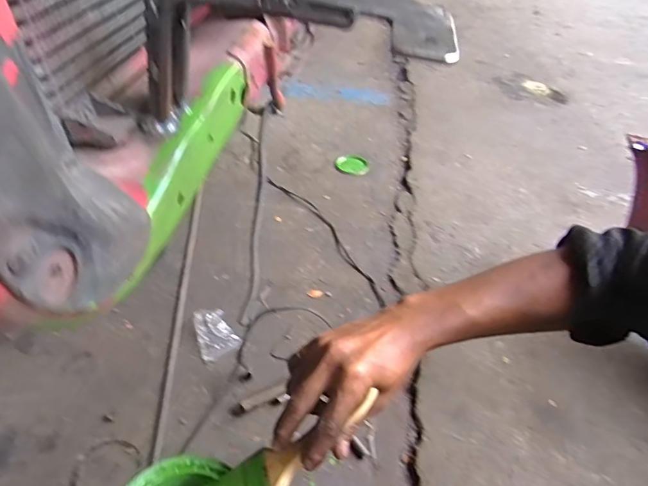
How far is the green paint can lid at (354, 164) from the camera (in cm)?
135.9
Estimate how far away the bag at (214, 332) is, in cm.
87.3
